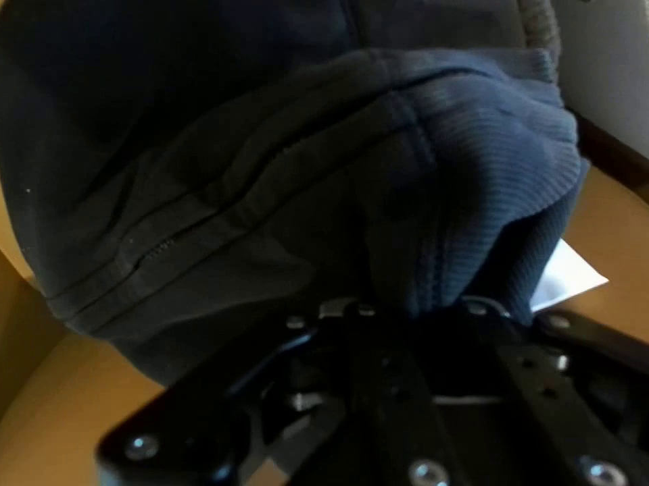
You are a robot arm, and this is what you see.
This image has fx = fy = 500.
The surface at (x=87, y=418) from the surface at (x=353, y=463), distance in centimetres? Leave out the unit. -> 37.1
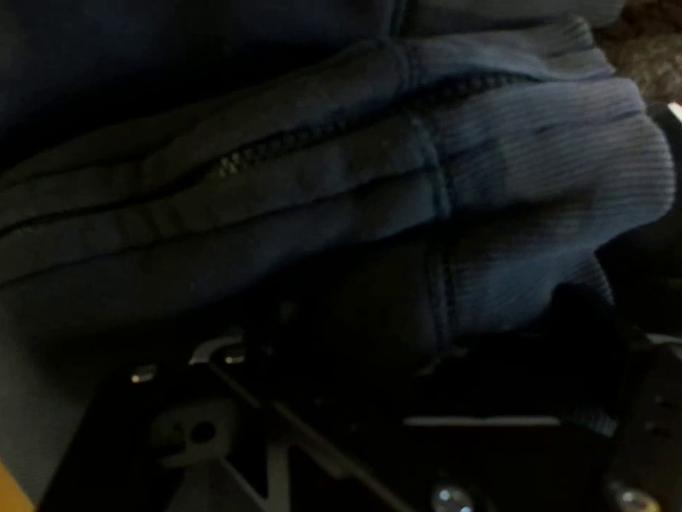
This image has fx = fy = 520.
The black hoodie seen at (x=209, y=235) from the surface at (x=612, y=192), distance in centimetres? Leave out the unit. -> 10.0
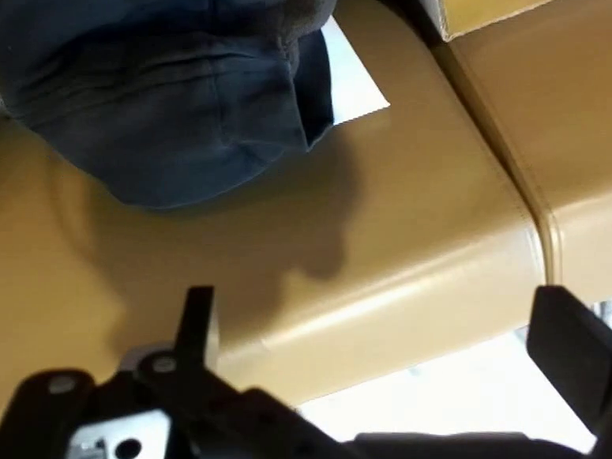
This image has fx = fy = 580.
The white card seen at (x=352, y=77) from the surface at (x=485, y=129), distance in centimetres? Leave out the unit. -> 13.0
